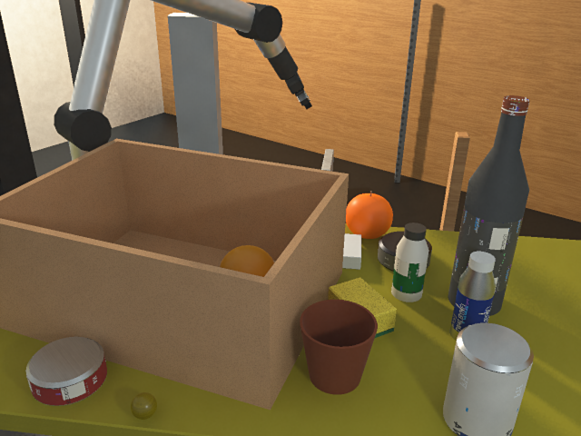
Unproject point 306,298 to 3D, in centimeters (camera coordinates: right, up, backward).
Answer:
(2.0, -10.0, -67.3)

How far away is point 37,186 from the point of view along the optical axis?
0.742m

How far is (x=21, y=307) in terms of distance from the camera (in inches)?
27.16

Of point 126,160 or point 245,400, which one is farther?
point 126,160

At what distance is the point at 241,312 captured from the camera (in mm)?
558

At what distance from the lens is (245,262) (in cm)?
73.5

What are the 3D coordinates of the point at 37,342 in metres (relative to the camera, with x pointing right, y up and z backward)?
(-0.329, -0.162, -0.702)

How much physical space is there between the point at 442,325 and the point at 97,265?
458 mm

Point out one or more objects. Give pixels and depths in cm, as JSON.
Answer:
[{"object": "bottle", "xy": [410, 263], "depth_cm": 76.1}, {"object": "can", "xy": [66, 371], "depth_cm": 60.9}]

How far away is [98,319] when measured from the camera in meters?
0.645

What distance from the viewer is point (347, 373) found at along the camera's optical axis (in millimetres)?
608

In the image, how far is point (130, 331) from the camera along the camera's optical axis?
2.080 feet

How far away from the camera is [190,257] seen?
0.887 meters

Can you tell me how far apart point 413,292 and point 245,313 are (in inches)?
12.58

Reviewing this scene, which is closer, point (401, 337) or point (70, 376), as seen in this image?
point (70, 376)

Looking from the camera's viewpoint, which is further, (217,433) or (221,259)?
(221,259)

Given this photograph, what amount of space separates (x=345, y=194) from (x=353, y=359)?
266mm

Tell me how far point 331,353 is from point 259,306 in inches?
4.11
